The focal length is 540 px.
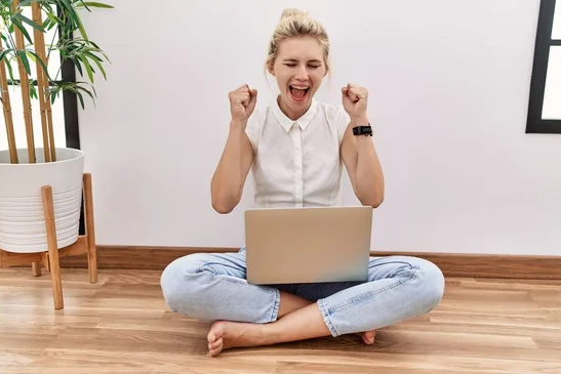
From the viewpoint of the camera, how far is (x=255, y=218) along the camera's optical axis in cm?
139

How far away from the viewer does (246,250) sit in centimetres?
145

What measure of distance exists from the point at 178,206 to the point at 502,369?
1295 mm

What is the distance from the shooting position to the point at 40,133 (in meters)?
2.23

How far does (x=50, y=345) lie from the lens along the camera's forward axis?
156cm

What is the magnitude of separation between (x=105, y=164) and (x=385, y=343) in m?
1.27

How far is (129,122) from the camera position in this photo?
82.5 inches

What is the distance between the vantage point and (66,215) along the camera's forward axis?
6.15 feet

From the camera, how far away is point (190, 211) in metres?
2.16

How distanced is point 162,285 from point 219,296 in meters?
0.17

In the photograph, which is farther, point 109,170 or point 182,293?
point 109,170

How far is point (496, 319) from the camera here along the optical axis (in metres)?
1.76

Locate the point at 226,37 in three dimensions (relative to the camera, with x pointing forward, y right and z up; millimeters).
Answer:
(2007, -202, 557)

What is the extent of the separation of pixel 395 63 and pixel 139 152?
1036 mm

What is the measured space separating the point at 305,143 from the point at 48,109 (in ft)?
2.94

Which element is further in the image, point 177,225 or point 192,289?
point 177,225

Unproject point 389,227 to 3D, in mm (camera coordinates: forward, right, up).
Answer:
(2118, 427, -161)

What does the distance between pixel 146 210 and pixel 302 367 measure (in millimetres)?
1021

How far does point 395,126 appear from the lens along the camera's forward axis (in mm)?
2036

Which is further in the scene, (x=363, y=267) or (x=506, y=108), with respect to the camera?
(x=506, y=108)

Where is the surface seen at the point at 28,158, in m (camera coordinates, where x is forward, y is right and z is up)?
(1.92, -0.90, 0.10)
